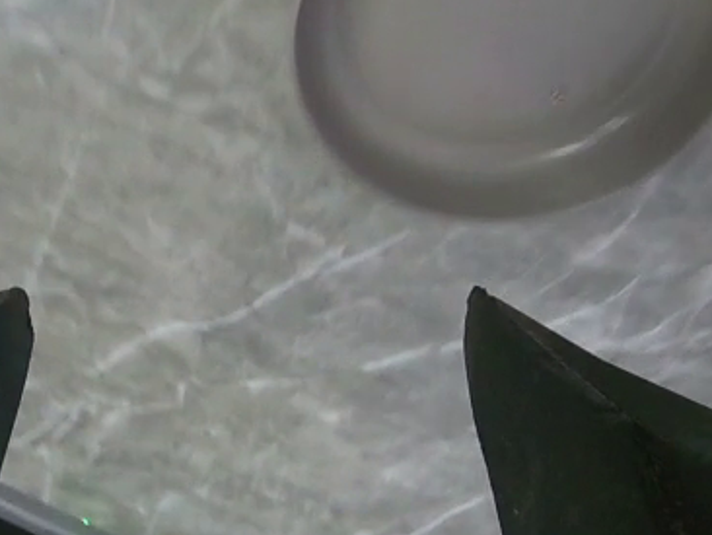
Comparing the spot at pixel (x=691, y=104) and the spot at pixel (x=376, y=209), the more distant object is the spot at pixel (x=376, y=209).
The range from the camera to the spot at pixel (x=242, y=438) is 30.2 cm.
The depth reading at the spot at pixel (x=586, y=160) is 23.4 cm.
